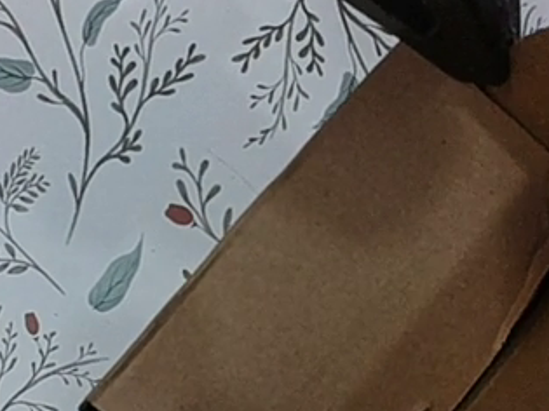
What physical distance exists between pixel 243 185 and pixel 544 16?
0.507 feet

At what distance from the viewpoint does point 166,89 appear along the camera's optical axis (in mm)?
226

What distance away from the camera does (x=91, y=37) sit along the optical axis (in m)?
0.229

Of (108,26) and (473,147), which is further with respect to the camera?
(108,26)

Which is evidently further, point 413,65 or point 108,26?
point 108,26

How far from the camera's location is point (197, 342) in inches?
4.44

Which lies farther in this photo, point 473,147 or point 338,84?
point 338,84

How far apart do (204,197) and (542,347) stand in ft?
0.492

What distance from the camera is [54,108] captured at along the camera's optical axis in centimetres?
22.3

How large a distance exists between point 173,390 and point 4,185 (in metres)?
0.144

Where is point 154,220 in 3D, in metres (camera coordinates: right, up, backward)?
(-0.044, -0.005, -0.217)

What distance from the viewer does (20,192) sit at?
0.712ft

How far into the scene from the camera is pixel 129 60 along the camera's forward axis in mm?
228

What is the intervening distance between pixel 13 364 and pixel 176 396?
12.6 centimetres

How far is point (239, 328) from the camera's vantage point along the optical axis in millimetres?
113

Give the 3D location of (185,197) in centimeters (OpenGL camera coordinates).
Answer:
(-3.3, 0.3, -21.9)

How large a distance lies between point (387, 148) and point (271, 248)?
31 mm

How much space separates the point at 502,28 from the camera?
0.099 meters

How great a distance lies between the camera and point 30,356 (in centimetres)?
20.6

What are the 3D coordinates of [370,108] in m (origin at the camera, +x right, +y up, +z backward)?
(0.020, 0.020, -0.122)

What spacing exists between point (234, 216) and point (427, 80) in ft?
0.363
